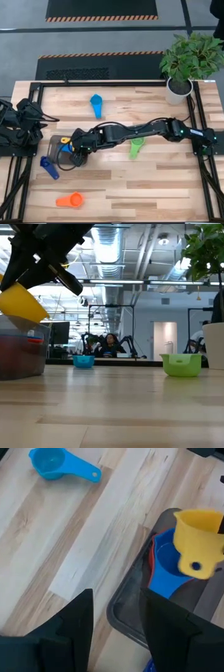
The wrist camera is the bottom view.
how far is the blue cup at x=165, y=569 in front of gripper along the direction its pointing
17.6 cm or so.

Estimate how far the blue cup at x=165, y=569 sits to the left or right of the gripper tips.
Roughly 8.8 cm to the right for the blue cup at x=165, y=569.

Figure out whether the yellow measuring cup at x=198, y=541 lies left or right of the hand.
My answer: right.

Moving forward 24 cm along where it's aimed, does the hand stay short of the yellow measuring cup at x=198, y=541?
no

